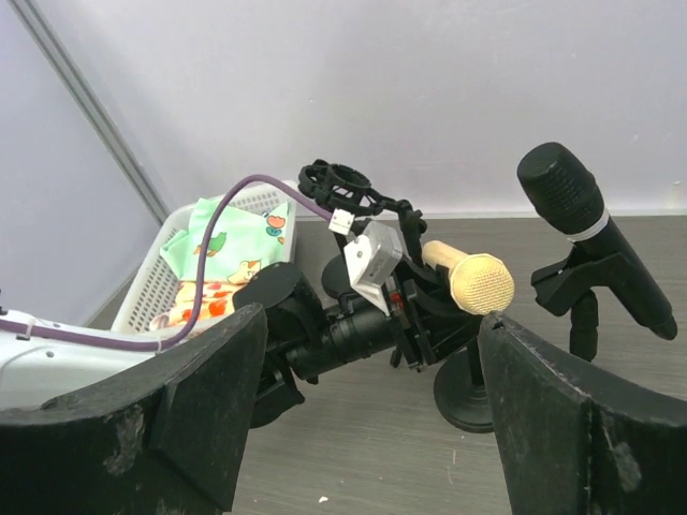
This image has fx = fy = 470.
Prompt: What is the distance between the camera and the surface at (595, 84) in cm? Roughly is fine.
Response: 63

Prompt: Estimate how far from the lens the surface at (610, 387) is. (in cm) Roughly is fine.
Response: 8

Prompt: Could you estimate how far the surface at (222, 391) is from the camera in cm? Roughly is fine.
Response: 11

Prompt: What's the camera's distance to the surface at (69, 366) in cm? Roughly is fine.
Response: 35

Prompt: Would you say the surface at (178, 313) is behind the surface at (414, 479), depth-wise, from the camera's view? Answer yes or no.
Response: Yes

